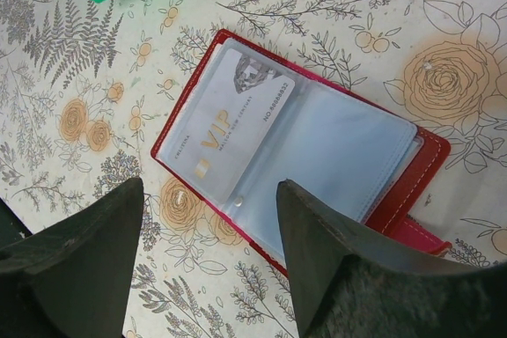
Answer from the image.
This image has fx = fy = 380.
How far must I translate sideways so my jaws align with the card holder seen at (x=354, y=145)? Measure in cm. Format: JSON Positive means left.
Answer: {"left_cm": -7.3}
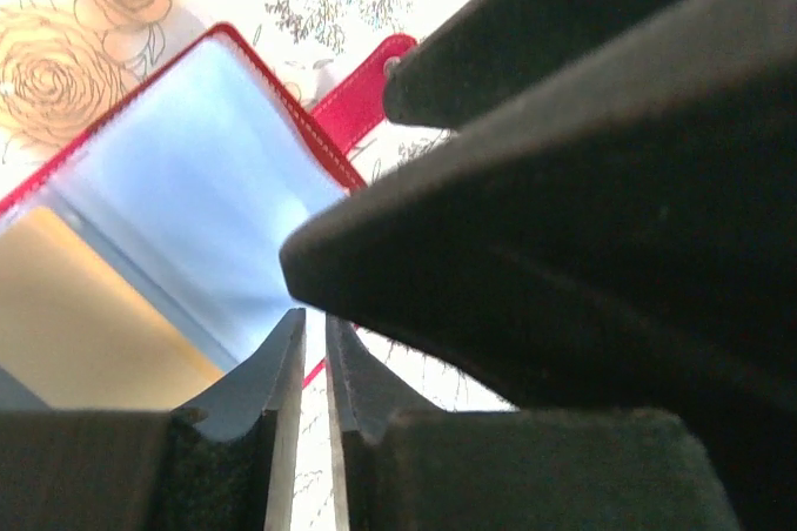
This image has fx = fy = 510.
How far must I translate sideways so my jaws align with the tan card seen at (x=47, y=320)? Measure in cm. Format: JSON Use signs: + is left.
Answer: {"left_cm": 6.9}
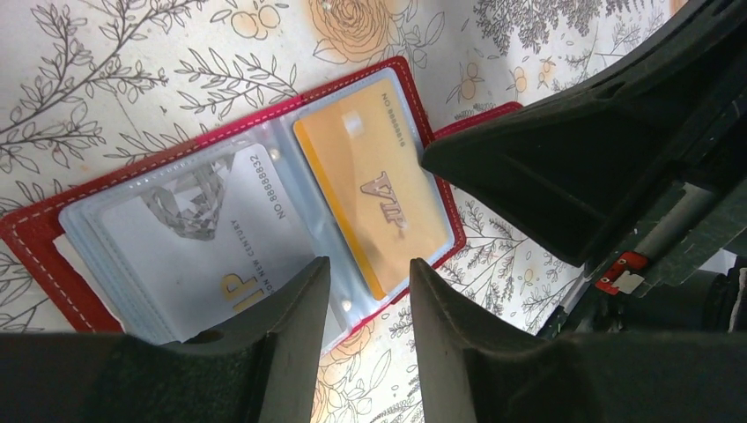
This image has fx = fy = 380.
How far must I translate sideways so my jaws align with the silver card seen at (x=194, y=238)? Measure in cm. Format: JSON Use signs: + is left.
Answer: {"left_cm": 5.7}
